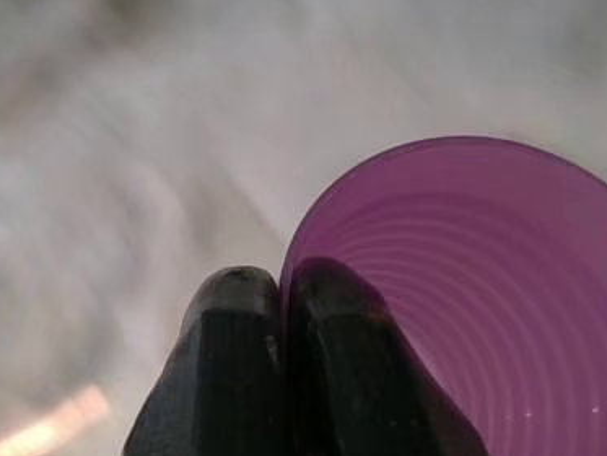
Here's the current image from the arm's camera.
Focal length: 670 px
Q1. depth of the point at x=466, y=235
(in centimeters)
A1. It's 14.5 centimeters away.

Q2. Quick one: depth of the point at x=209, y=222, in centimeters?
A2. 111.7 centimeters.

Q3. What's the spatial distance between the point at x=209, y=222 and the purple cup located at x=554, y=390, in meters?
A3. I'd say 1.001 meters.

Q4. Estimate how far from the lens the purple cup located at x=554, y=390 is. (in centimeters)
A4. It's roughly 13.9 centimeters from the lens.

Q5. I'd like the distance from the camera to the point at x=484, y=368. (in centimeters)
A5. About 14.6 centimeters.

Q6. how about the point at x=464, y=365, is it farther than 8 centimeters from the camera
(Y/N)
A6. Y

